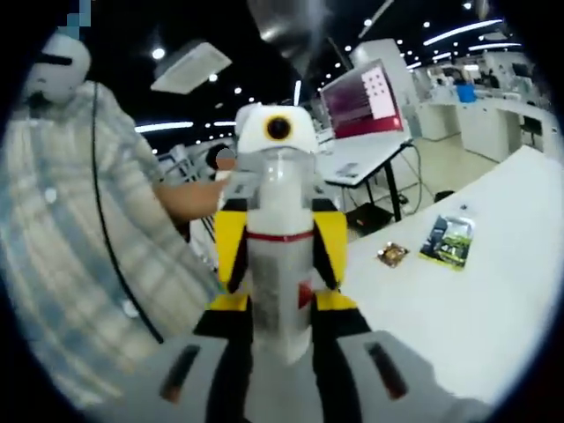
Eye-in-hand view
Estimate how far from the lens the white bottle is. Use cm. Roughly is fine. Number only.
8

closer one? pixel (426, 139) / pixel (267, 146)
pixel (267, 146)

